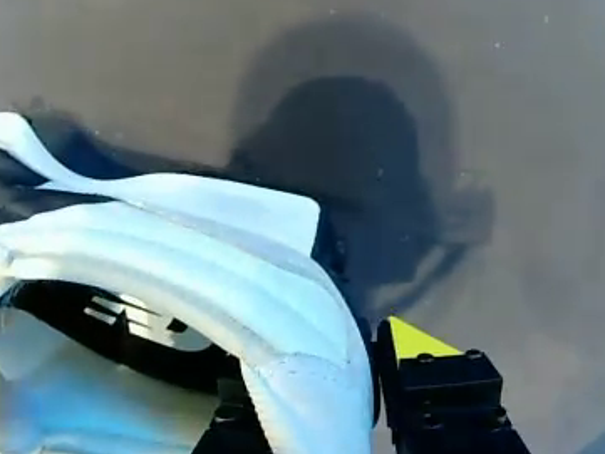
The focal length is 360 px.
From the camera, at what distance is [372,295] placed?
0.562 ft

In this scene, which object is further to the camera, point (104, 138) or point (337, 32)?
point (104, 138)

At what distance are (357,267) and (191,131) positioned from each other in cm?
10.4

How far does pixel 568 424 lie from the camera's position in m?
0.182

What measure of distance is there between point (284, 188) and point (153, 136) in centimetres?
7.3

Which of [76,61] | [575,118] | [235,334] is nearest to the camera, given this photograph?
[235,334]

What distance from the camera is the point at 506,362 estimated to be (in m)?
0.174

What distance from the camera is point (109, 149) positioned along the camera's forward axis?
170mm

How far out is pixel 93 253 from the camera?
0.269ft

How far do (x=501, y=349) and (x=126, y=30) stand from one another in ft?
0.905

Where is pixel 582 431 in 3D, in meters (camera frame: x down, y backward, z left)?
(0.178, -0.184, -0.211)

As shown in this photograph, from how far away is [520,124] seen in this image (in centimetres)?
14.6

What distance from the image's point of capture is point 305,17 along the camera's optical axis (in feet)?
0.482

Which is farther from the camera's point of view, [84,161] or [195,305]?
[84,161]

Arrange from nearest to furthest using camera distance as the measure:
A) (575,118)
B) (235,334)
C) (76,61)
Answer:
(235,334) → (575,118) → (76,61)

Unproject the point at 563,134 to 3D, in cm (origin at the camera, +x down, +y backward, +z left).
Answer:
(-4.6, -14.4, -13.6)

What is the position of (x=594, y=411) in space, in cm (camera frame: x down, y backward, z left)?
(15.7, -17.9, -21.4)

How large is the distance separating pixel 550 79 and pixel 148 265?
195mm

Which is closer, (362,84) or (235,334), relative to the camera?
(235,334)

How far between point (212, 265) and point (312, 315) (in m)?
0.027

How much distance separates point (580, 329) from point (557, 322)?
2.4cm

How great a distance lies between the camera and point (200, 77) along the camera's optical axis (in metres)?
0.158

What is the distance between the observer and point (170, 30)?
154 millimetres
